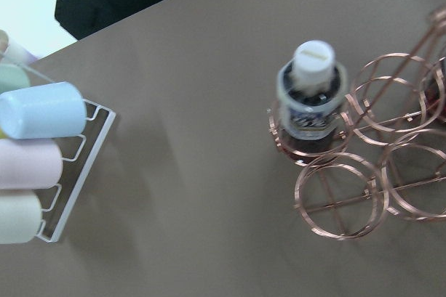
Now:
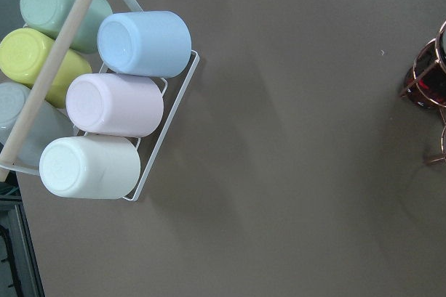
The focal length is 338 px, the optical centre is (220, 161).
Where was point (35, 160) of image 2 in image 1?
out of view
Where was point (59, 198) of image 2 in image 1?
out of view
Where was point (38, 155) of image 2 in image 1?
out of view
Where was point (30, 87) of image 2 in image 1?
out of view
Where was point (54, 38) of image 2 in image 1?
out of view
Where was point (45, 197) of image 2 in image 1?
out of view
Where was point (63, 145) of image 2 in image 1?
out of view
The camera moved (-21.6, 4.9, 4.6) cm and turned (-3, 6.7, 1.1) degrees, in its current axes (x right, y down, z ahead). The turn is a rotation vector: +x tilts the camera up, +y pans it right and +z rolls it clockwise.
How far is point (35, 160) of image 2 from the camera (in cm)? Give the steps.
Same point in image 1: out of view, so can't triangulate
Depth ~ 37.6 cm
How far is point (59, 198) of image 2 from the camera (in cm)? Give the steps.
Same point in image 1: out of view, so can't triangulate
Depth ~ 49.4 cm
